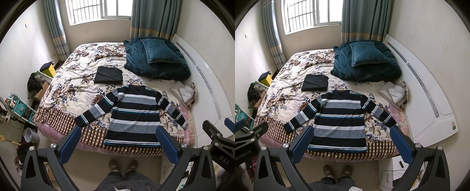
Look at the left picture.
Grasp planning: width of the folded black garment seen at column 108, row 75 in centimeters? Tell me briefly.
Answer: Just about 31.5 centimetres.
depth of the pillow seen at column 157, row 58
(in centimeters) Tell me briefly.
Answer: The depth is 85.9 centimetres.
